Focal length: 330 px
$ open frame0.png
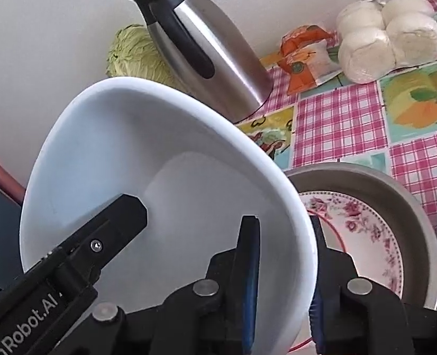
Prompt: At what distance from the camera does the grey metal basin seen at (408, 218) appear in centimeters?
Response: It's about 21.8 centimeters away.

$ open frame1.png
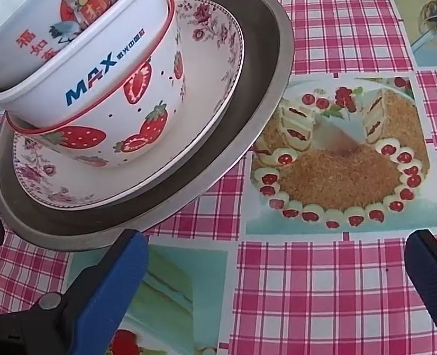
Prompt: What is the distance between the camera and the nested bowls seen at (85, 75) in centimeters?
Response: Its depth is about 11.8 centimeters.

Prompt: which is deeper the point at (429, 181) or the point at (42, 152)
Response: the point at (42, 152)

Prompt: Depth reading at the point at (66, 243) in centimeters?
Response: Estimated at 14.3 centimeters.

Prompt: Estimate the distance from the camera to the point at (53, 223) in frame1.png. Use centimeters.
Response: About 15.8 centimeters from the camera.

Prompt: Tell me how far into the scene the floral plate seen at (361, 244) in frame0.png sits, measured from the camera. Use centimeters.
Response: It's roughly 25.6 centimeters from the lens.

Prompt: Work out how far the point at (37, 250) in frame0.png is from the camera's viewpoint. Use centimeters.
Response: Around 12.0 centimeters.

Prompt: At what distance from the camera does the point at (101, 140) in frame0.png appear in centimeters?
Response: Looks like 13.1 centimeters.

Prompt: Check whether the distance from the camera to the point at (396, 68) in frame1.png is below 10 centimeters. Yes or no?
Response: No.

